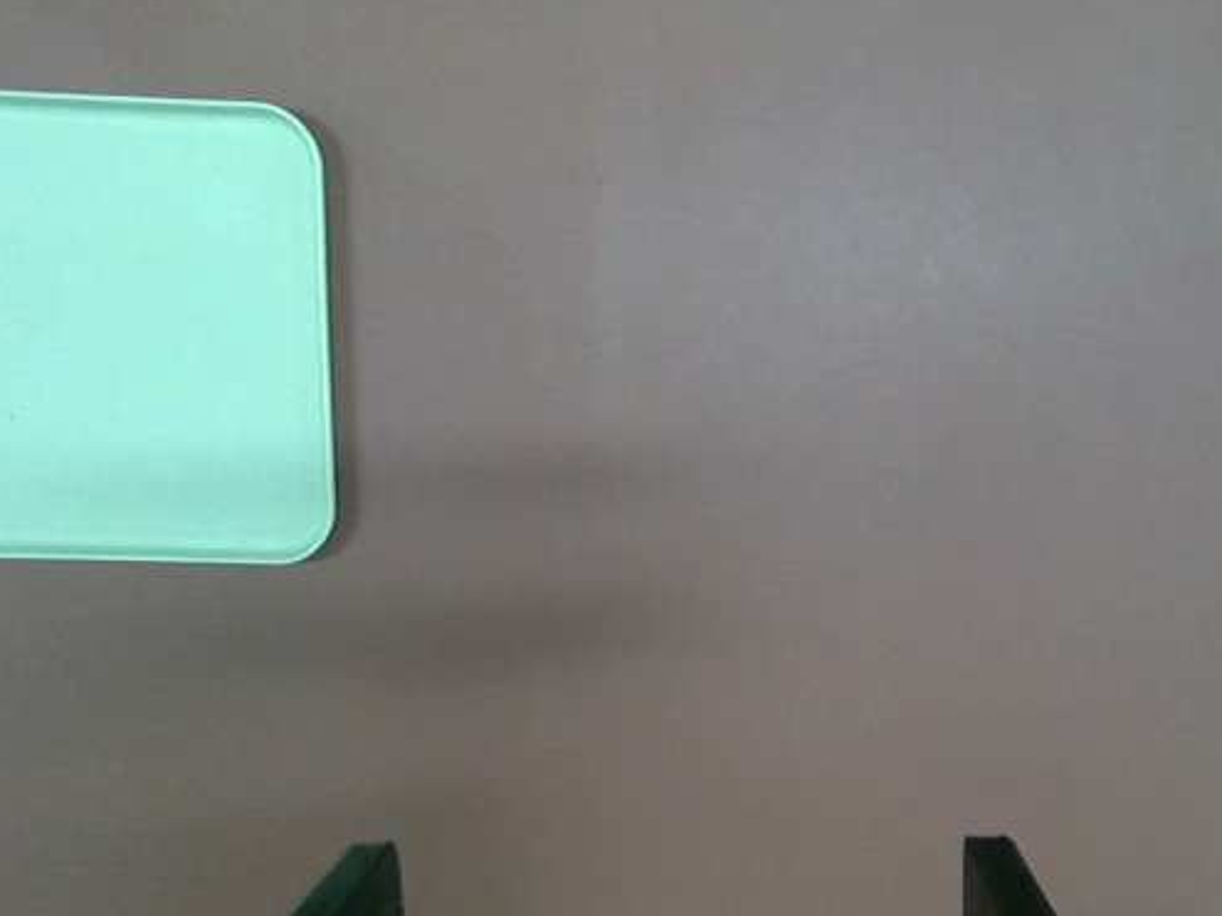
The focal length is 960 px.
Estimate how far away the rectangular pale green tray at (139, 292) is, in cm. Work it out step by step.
Actual size ≈ 26.7 cm
Edges: (143, 99), (143, 559)
Size in the image = 559 - 99 = 460 px
Depth = focal length × actual size / size in the image = 960 × 26.7 / 460 = 55.7 cm
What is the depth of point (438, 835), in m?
0.612
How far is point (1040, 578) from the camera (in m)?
0.598
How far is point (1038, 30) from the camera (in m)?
0.545
